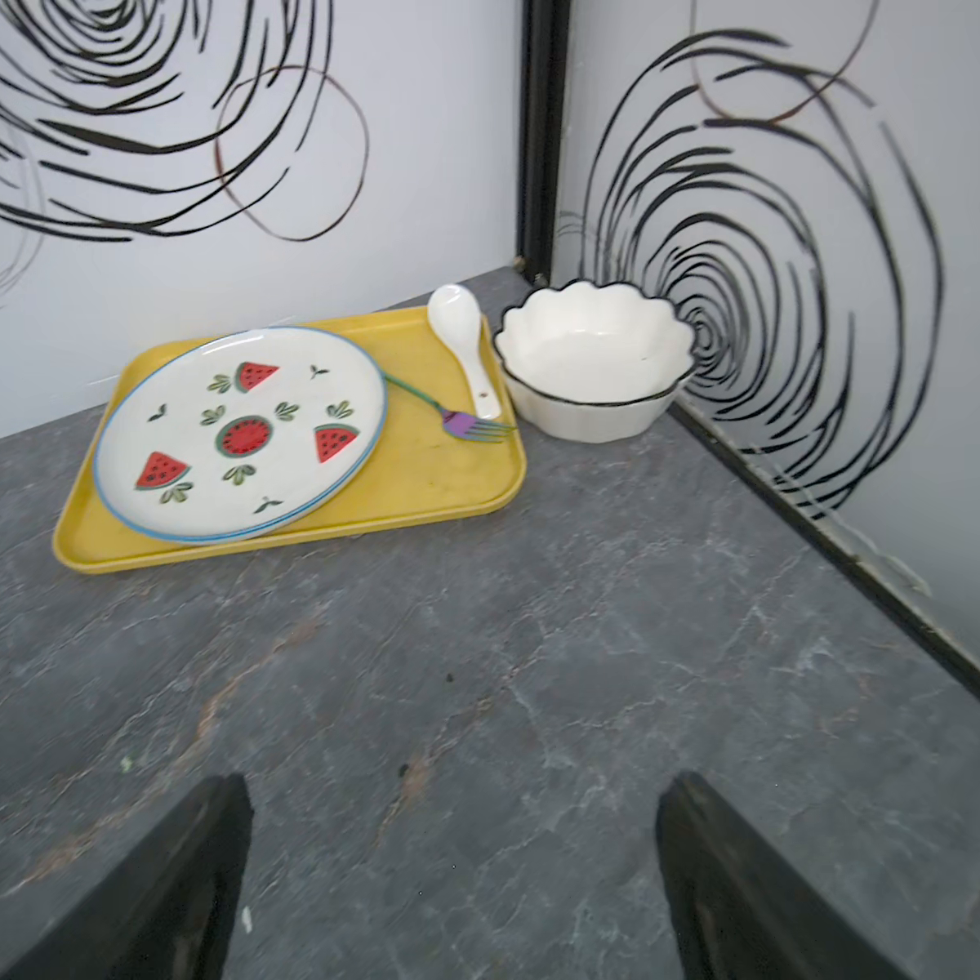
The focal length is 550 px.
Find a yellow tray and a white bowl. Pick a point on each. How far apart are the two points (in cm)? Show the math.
Yellow tray: at (427, 478), depth ≈ 36.9 cm
White bowl: at (595, 349), depth ≈ 43.3 cm
Gap in the image plane ≈ 16.1 cm
Depth gap = 43.3 - 36.9 = 6.4 cm
Total distance = √(gap in the image plane² + depth gap²) = √(16.1² + 6.4²) = 17.3 cm
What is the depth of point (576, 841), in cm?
23.8
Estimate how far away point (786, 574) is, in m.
0.309
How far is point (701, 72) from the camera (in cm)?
35.2
